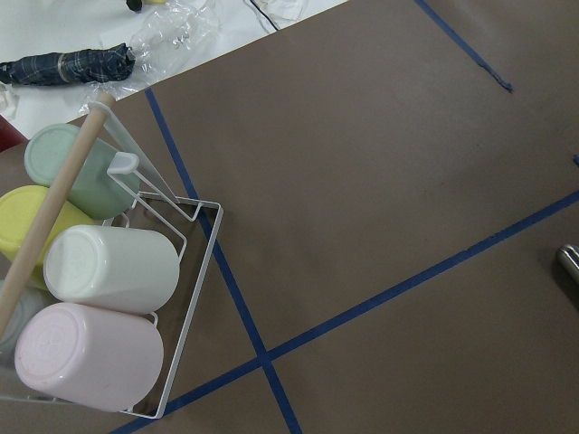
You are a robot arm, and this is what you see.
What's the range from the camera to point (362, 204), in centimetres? The camera is 47.2 centimetres from point (362, 204).
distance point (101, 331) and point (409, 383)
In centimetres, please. Somewhere around 27.2 centimetres.
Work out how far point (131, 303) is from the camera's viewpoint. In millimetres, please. Roughly 322 millimetres.
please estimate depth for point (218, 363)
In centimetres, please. Looks like 41.7 centimetres.
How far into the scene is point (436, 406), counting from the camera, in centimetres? The depth is 38.1 centimetres.
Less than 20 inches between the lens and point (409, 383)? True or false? True
